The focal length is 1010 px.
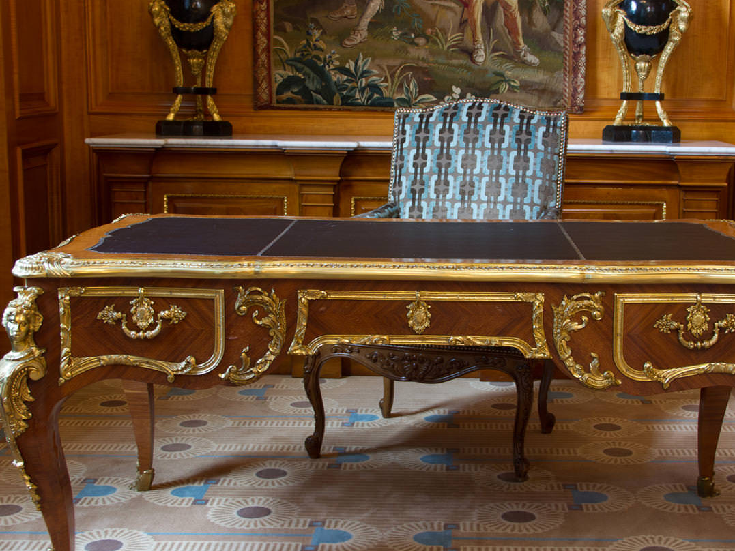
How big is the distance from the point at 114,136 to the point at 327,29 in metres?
1.09

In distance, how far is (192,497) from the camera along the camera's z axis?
2922 mm

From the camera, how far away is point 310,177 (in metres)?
4.19

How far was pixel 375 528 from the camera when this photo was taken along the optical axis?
8.84ft

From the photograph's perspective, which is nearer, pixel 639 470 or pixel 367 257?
pixel 367 257

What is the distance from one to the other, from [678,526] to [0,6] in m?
3.10

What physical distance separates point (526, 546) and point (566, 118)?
58.8 inches

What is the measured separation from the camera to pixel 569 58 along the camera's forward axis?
4441mm

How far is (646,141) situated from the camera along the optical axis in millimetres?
4176

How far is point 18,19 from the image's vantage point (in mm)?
4161

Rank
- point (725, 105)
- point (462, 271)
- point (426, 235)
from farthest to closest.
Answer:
point (725, 105)
point (426, 235)
point (462, 271)

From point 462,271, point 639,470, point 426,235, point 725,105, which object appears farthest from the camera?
point 725,105

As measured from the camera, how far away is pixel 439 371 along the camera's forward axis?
9.33 ft

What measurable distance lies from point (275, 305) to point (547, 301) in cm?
58

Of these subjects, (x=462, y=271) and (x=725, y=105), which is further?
(x=725, y=105)

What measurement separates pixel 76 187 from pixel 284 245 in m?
2.63

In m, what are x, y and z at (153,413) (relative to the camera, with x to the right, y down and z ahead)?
(-0.65, 0.42, 3.10)

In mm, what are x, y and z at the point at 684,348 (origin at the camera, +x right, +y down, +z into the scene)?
(679, 158, 2121)

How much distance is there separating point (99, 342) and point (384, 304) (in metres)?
0.62

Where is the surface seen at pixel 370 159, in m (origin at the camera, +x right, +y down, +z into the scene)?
(0.02, -0.48, 4.22)

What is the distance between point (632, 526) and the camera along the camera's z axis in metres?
2.68

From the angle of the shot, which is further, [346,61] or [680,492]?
[346,61]

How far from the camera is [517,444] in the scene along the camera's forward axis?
2.98 meters
